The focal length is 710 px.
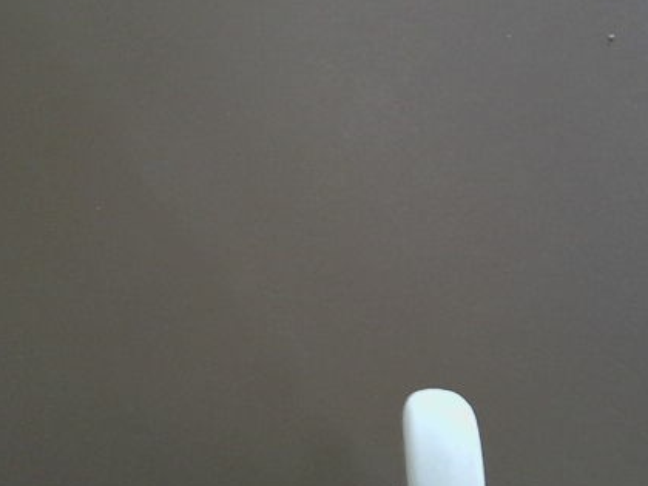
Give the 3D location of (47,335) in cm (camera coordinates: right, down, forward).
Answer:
(-11.4, 3.8, 30.6)

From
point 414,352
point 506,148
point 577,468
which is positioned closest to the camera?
point 577,468

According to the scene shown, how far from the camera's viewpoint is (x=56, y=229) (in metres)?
0.330

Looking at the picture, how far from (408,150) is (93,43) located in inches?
7.15

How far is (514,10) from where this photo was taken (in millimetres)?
314

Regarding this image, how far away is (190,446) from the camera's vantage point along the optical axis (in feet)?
0.873

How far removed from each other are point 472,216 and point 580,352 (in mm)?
67

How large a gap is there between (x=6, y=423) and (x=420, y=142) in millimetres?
200

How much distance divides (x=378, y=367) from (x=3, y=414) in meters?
0.153

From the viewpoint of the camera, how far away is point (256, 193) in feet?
1.011

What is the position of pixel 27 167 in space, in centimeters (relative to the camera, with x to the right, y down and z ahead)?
(-13.9, -3.5, 35.1)

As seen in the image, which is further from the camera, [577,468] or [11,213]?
[11,213]

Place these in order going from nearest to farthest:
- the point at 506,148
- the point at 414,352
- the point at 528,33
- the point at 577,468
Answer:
the point at 577,468, the point at 414,352, the point at 506,148, the point at 528,33

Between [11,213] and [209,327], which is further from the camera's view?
[11,213]

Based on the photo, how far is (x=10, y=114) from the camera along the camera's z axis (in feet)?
1.215

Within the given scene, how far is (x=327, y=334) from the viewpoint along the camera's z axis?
0.271 metres

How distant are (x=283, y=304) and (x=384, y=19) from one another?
14.4 cm

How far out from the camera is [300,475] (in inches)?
9.83

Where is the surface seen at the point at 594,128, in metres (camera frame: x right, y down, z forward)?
(0.107, -0.046, 0.277)

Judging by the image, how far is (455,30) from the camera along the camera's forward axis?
31.7 centimetres

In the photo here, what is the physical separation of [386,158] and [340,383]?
3.81 inches

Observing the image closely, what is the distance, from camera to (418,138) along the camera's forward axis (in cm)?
29.8
